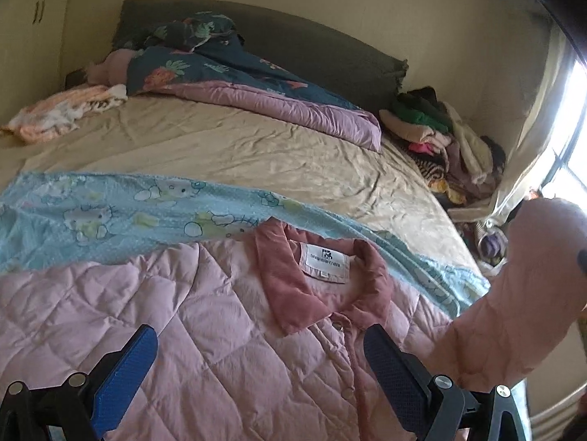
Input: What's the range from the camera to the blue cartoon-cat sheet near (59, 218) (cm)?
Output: It's roughly 32.1 cm from the lens.
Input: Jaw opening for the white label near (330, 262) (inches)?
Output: I'd say 1.8 in.
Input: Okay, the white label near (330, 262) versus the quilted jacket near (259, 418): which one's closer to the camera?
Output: Looks like the quilted jacket.
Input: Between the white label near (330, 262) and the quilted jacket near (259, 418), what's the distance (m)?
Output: It comes to 0.258 m.
